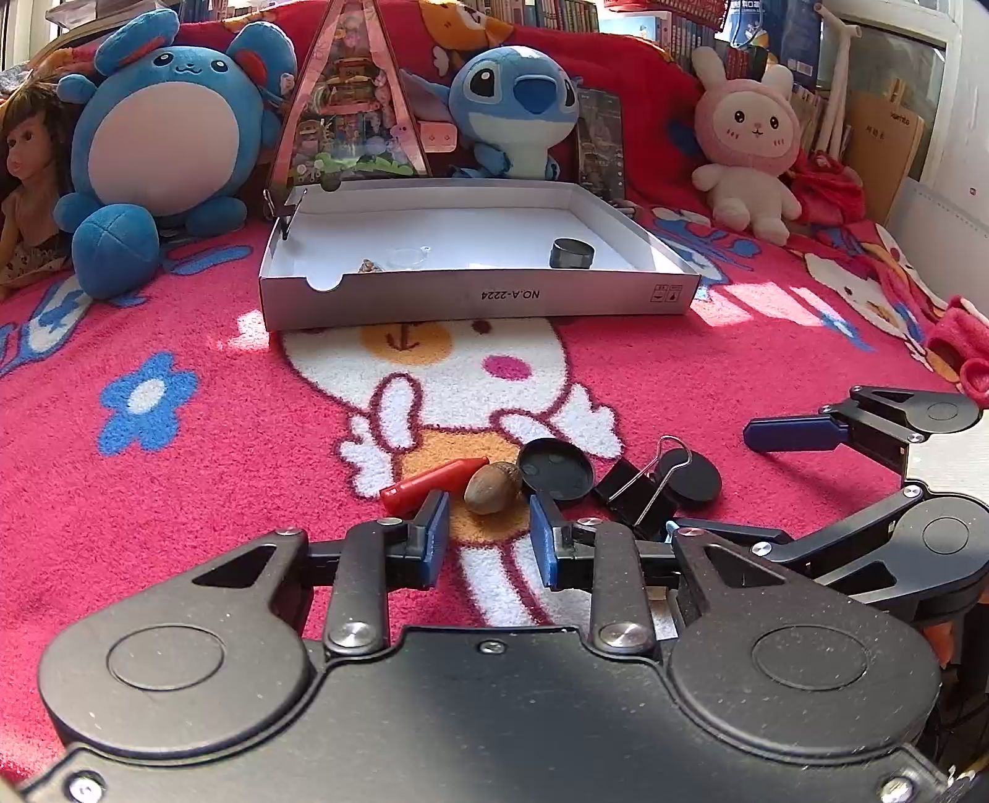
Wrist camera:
Looking at the acorn, how wide is it, in millimetres?
=> Approx. 18 mm
Now determine: the red blanket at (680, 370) or the black cap, which is farther from the camera?
=> The red blanket
Along the viewing direction, how far away is the box, in millimetres?
=> Approx. 271 mm
